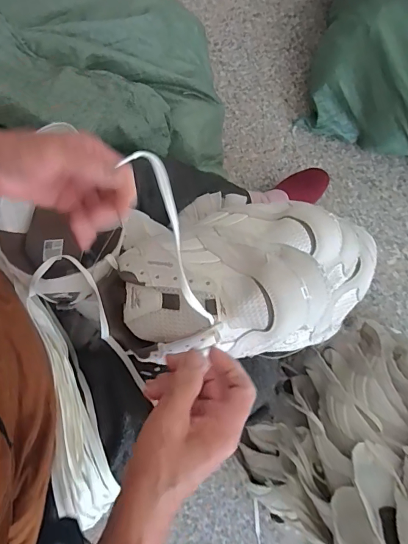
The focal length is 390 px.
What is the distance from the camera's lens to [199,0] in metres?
0.923

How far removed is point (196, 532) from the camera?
0.906 m

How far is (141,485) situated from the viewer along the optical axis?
317 millimetres

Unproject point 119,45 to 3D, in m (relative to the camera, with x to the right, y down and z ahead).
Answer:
(-0.155, -0.414, 0.611)

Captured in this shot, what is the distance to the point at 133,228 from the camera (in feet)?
1.605

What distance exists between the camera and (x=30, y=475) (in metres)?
0.408

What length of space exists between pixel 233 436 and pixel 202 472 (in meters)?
0.034

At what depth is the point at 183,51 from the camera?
0.679m

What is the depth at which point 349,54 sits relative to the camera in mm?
828

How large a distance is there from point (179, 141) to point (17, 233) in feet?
1.214

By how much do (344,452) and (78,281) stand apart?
43.4cm

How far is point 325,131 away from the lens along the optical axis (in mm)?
956

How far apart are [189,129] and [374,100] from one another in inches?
16.26

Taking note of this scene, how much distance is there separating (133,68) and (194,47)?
0.166 meters

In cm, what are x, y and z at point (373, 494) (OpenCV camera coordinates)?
(19.5, 25.6, 60.2)

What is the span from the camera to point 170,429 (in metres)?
0.325

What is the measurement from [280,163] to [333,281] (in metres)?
0.580

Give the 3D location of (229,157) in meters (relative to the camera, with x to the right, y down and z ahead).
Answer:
(0.051, -0.299, 0.941)
